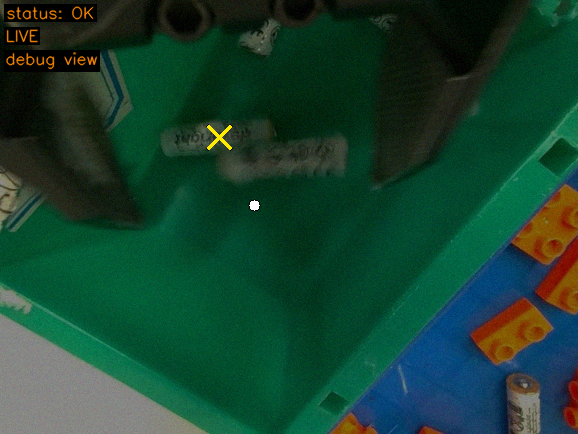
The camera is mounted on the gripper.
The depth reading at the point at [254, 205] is 17.7 centimeters.
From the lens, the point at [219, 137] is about 15.7 centimeters away.
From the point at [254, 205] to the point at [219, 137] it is 3.8 centimeters.
